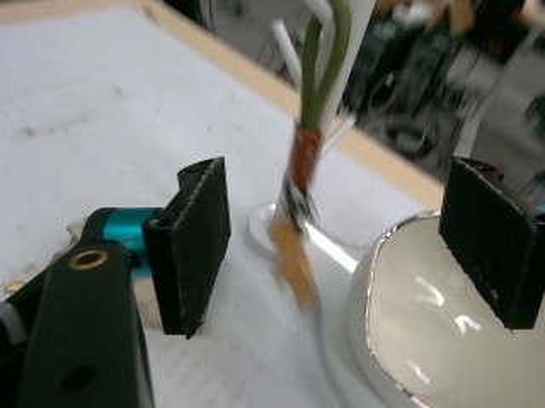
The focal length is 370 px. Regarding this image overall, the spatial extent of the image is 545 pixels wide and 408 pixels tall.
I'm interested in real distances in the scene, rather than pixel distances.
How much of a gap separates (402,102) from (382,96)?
0.10 meters

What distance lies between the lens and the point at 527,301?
7.5cm

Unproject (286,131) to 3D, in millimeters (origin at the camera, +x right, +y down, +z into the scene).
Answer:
(17, -83, 423)

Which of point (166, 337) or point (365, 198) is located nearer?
point (166, 337)

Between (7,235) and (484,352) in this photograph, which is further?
(7,235)

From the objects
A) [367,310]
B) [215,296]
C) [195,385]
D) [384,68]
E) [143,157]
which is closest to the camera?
[367,310]

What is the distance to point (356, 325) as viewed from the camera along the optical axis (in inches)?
8.43

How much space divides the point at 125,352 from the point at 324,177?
1.124ft

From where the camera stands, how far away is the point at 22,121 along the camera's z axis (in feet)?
1.20

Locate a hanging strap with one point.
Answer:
(304,162)

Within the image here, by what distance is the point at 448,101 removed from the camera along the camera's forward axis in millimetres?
1823

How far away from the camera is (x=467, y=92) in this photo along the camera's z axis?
1.77m

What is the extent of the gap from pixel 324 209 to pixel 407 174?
14.0 centimetres

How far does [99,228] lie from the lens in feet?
0.28

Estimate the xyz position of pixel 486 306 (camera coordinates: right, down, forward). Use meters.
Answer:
(0.156, 0.075, 0.257)

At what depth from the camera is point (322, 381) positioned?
25.2 centimetres

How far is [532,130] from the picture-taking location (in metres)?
0.89

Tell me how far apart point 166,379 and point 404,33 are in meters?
1.53
